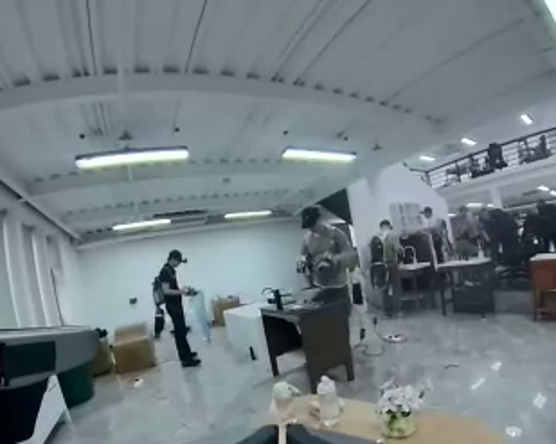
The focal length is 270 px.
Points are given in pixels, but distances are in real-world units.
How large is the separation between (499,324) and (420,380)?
1625 millimetres

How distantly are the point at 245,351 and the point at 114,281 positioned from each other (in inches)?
125.76

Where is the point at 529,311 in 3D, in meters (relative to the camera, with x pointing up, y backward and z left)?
(-0.932, -2.544, -3.182)

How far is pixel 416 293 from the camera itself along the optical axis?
394.3 centimetres

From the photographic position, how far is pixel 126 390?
2542mm

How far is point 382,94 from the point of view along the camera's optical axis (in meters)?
2.944

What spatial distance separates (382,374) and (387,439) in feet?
5.025

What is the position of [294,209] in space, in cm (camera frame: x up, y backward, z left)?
(26.5, -568.3, -33.0)

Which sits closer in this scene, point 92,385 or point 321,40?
point 321,40

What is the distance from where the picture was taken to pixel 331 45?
2.152 metres

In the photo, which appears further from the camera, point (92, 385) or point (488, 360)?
point (92, 385)

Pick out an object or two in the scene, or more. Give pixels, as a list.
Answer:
- small clear container [330,399]

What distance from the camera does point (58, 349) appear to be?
131mm

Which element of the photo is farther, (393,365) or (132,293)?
(132,293)

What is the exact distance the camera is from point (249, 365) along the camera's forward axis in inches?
113.37

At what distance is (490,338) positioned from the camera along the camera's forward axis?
7.105 feet

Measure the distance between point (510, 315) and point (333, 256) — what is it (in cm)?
254.9

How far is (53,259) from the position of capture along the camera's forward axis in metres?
4.055
